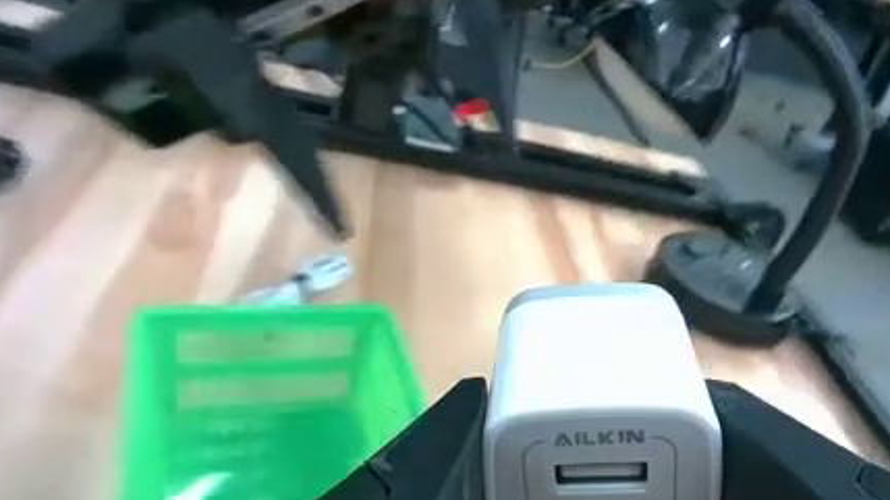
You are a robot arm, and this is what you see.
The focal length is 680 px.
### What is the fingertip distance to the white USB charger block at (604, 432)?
roughly 0.024 m

